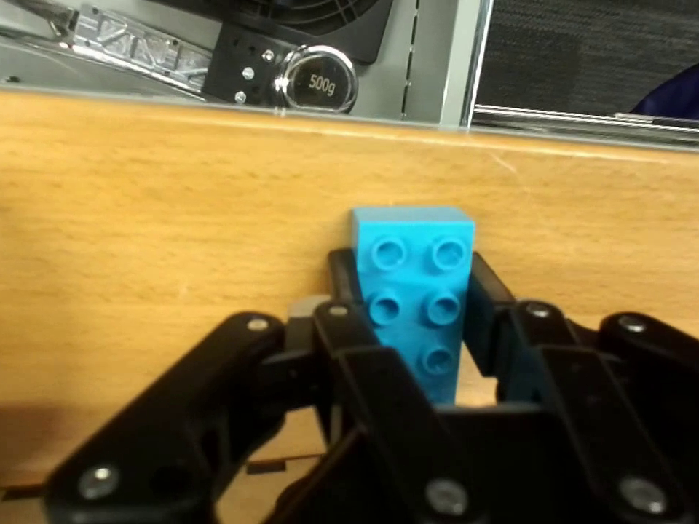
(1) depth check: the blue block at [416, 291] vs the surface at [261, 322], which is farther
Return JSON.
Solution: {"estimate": "blue block at [416, 291]"}
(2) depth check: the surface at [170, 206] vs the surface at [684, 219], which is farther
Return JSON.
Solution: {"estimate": "surface at [684, 219]"}
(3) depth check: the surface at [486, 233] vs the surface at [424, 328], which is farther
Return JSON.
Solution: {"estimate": "surface at [486, 233]"}
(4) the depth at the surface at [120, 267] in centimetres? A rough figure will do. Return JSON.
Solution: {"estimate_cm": 17}
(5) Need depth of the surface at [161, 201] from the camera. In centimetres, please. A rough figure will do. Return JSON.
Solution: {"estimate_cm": 16}
